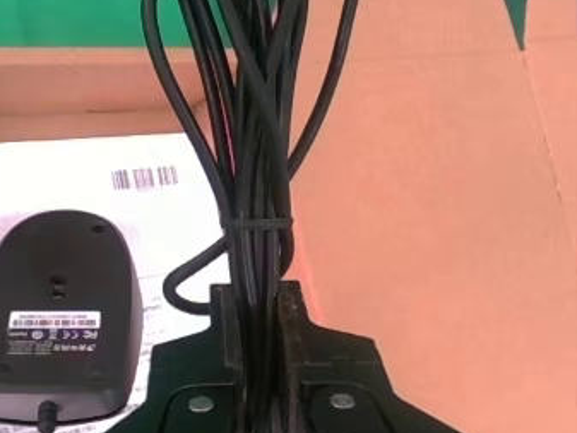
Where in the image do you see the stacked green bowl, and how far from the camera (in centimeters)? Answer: no stacked green bowl in this image
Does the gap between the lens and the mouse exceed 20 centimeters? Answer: yes
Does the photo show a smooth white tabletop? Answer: no
